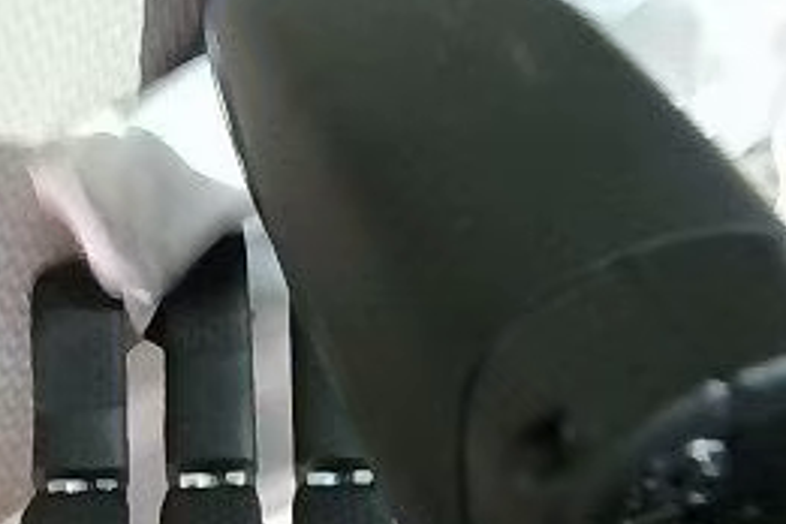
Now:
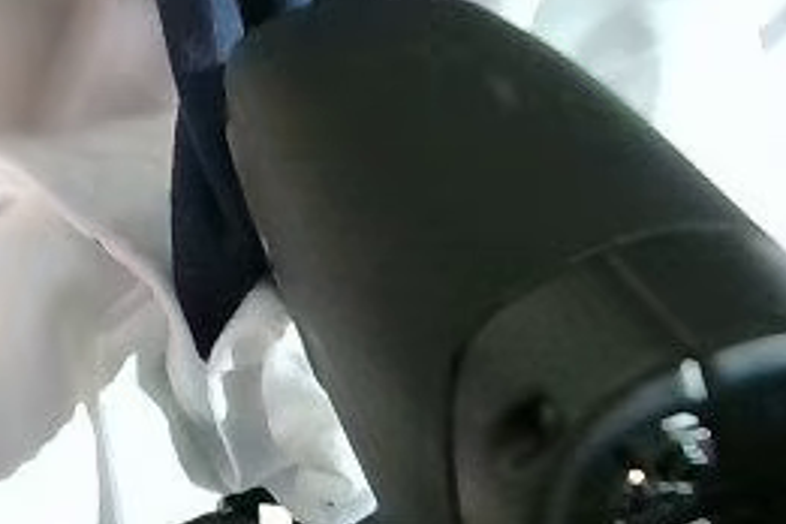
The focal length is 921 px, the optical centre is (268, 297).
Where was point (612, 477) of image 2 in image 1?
on the gripper
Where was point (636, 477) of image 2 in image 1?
on the gripper
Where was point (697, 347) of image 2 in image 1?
on the gripper
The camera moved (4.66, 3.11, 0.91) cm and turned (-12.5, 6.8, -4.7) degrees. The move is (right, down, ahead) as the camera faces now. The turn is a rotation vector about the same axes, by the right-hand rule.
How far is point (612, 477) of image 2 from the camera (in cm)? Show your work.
Match in image 1: it moves with the camera, so can't triangulate
Estimated depth ~ 5.1 cm
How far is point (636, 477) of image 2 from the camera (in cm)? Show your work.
Match in image 1: it moves with the camera, so can't triangulate
Estimated depth ~ 5.1 cm
